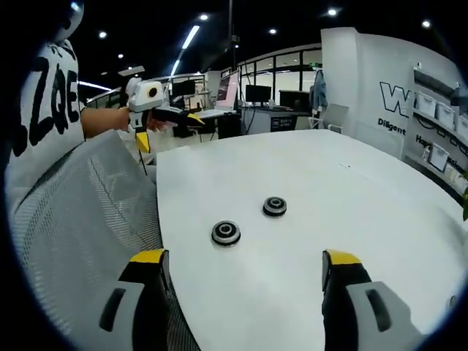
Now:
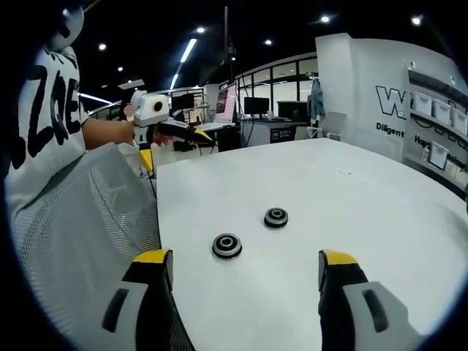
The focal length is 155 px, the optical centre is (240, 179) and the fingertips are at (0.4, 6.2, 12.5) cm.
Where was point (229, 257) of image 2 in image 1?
[227, 244]
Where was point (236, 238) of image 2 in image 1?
[235, 226]
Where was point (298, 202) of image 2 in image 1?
[297, 192]
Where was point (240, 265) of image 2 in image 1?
[239, 253]
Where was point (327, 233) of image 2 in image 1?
[326, 225]
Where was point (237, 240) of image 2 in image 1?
[236, 227]
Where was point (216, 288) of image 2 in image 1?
[215, 275]
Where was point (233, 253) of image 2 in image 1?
[232, 240]
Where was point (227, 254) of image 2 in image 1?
[225, 242]
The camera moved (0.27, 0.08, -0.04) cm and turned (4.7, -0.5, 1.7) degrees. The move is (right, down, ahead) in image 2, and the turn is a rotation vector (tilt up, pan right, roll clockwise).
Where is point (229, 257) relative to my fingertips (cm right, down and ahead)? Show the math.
Match in image 1: (227, 244)
Lens distortion: small
With the camera's turn undone = (227, 244) rotated by (-4.7, 0.5, -1.7) degrees = (230, 260)
Disparity in y = 260 - 257 = 3 px, too small to triangulate
Depth ~ 20.1 cm
Right of the camera ~ -1.7 cm
Down from the camera ~ 11.3 cm
From the fingertips = (right, down, depth) - fingertips = (-1.7, 11.3, 20.1) - (0.4, 6.2, 12.5) = (-2.1, 5.1, 7.6) cm
Between the fingers? no
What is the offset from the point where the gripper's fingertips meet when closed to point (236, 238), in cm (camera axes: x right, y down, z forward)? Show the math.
Match in image 1: (235, 226)
Lens distortion: small
With the camera's turn undone = (235, 226) rotated by (-4.7, 0.5, -1.7) degrees = (238, 240)
Disparity in x = 238 - 236 = 2 px, too small to triangulate
Depth ~ 22.1 cm
Right of the camera ~ -0.7 cm
Down from the camera ~ 9.0 cm
From the fingertips = (right, down, depth) - fingertips = (-0.7, 9.0, 22.1) - (0.4, 6.2, 12.5) = (-1.1, 2.8, 9.6) cm
Between the fingers? no
